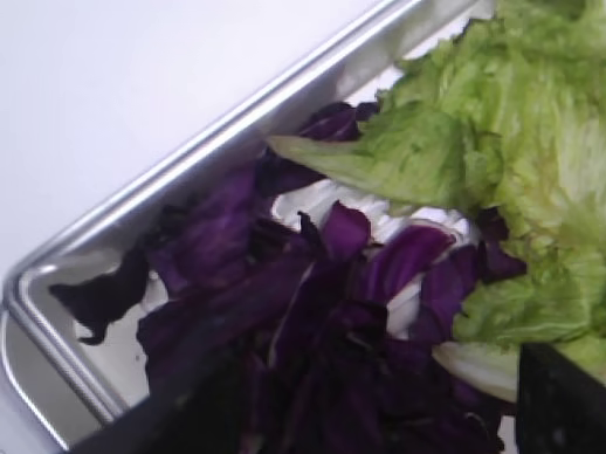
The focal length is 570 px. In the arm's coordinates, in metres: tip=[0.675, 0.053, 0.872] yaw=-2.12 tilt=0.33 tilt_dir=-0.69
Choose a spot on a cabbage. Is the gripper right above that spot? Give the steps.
Cabbage: pixel (341, 387)
Spot straight below the gripper: (369, 338)
Offset right in the picture ≈ -0.009 m
Offset up in the picture ≈ -0.014 m
Picture right, in the arm's axes = (cos(yaw), sin(yaw)) = (cos(-2.12), sin(-2.12)) = (-0.522, -0.853)
Picture up, in the arm's axes = (-sin(yaw), cos(yaw)) = (0.853, -0.522)
Move = offset right × picture right + offset up × picture up = -0.009 × (-0.522, -0.853) + (-0.014) × (0.853, -0.522) = (-0.007, 0.015) m
Target = tip + move = (0.675, 0.053) + (-0.007, 0.015) = (0.668, 0.068) m
Distance to move = √((-0.007)² + 0.015²) = 0.017 m
Lined up (within 0.02 m)? 0.017 < 0.02, so yes
